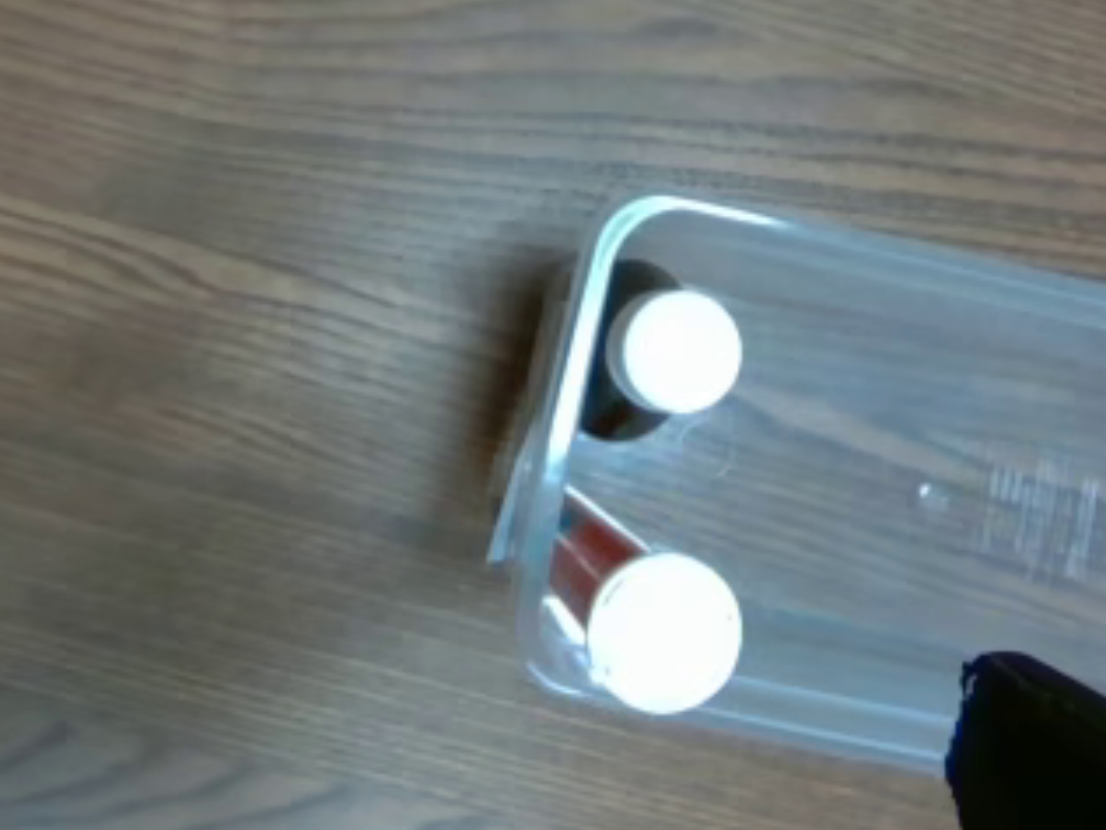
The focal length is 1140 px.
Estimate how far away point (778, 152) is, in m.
0.40
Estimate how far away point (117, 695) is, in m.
0.37
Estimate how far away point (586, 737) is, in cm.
38.4
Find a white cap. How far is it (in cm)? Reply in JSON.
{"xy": [663, 625], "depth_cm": 24.6}
